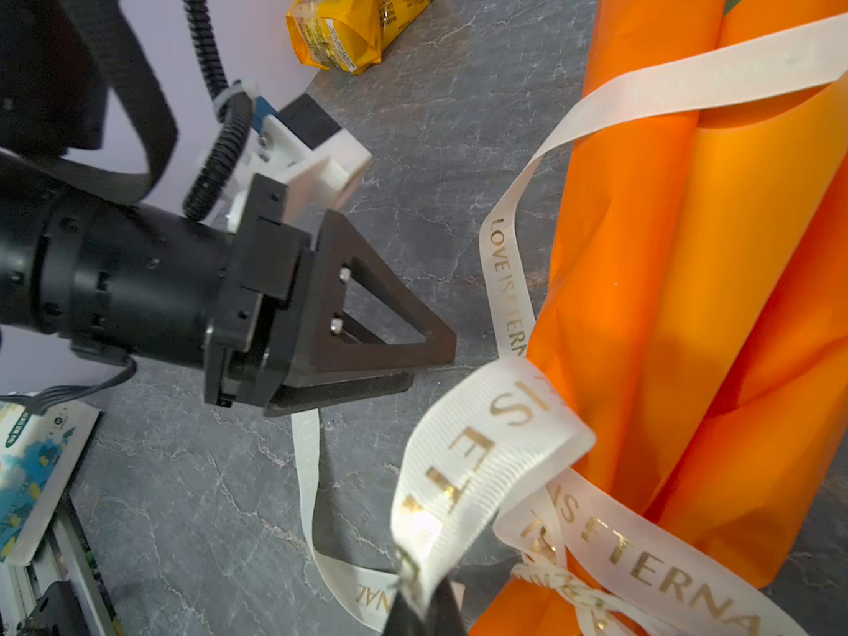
### Give the two-axis move, ignoring depth, that centers the gripper on the orange wrap seen at 699,244. Answer in cm. Roughly is fine. Leave out the unit. Count right and up as positive.
+11, +5

### In the approach direction, what's the distance between the fingertips and the orange wrap seen at 699,244, in cm? Roughly is fine. Leave out the unit.
10

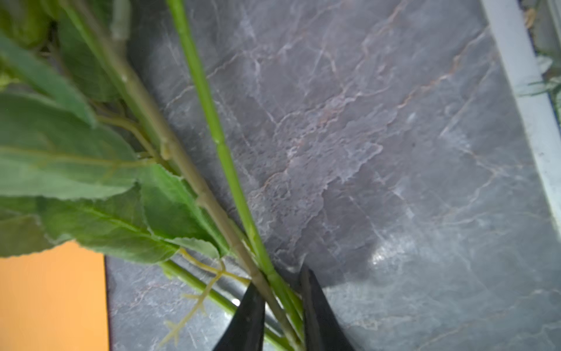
### Give the two-axis move, ignoring depth, that centers the gripper on the orange paper sheet seen at 53,306. Answer in cm. Roughly is fine. Leave out the unit. Positive means right and up.
-16, -5

### In the approach direction, what's the distance between the fingertips and the orange paper sheet seen at 53,306, in cm? Roughly is fine. Leave out the unit.
2

